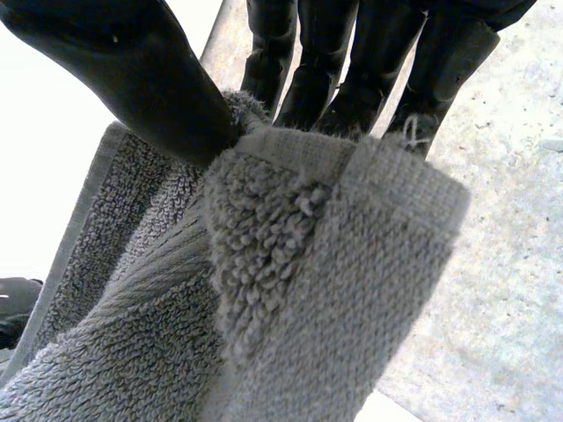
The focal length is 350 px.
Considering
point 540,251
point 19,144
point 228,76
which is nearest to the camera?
point 540,251

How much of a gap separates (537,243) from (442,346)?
0.255 m

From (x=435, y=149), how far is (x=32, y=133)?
2.766 feet

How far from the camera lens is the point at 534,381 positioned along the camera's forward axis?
59.4cm

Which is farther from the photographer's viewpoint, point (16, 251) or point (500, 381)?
point (16, 251)

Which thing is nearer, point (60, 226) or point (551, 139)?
point (551, 139)

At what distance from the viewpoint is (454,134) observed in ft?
2.230

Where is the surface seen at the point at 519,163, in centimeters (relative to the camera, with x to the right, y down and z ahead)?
(44.0, -8.2, 62.7)

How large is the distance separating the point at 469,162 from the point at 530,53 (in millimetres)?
221

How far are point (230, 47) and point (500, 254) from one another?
82.0 centimetres

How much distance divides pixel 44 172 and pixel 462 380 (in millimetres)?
971

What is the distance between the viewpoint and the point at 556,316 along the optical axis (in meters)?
0.587

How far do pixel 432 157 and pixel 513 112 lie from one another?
0.158 m

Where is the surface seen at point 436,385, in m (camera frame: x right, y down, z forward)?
(0.305, 0.342, 0.662)

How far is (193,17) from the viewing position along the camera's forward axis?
95.4 cm

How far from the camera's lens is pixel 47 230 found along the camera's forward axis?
2.649 feet

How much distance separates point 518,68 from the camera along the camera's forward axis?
25.12 inches

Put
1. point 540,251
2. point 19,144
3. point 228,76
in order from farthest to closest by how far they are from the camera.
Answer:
point 228,76, point 19,144, point 540,251

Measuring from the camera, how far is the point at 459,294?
25.81 inches

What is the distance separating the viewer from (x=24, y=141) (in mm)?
726

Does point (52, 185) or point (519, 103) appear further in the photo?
point (52, 185)

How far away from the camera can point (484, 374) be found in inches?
24.71

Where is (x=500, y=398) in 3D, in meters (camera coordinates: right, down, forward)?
(0.398, 0.341, 0.613)
